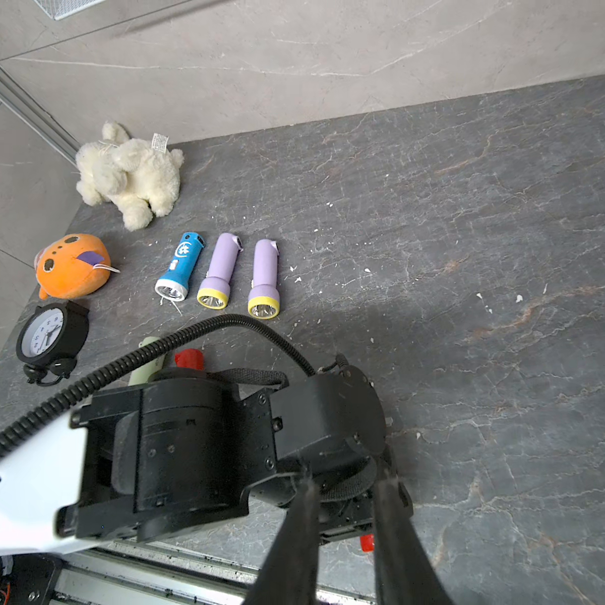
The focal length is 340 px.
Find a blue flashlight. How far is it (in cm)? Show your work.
Pixel: (173, 282)
Edges: (167, 299), (192, 232)
Size in pixels = √((192 - 167)² + (299 - 232)²) = 72 px
Real size ≈ 11.7 cm
Distance from the camera = focal length × real size / size in pixels = 340 × 11.7 / 72 = 55.2 cm
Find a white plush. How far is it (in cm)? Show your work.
Pixel: (129, 175)
Edges: (75, 157), (176, 199)
Size in pixels = √((176 - 75)² + (199 - 157)²) = 109 px
Real size ≈ 21.3 cm
Distance from the camera = focal length × real size / size in pixels = 340 × 21.3 / 109 = 66.4 cm
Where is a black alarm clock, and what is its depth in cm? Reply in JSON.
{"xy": [52, 335], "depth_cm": 58.0}
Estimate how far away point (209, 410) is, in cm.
19.5
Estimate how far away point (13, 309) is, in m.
0.735
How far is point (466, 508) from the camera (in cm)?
35.6
